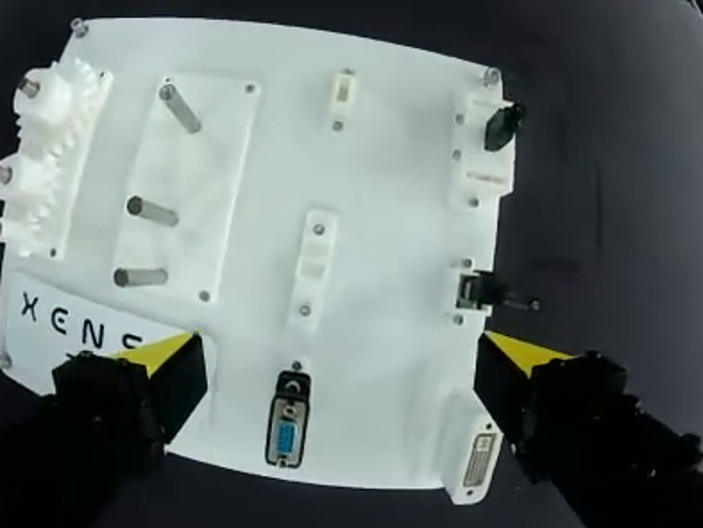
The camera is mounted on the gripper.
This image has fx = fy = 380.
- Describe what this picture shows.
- A gripper's two dark, yellow-marked fingers reach over a white board fitted with pegs, toothed wheels and several kinds of connectors, on a dark surface.
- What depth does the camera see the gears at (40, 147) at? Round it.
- 0.15m
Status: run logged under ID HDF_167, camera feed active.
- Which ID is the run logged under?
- HDF_167
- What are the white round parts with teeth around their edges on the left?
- gears
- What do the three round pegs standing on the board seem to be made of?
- They seem to be made of metal.
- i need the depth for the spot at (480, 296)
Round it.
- 0.15m
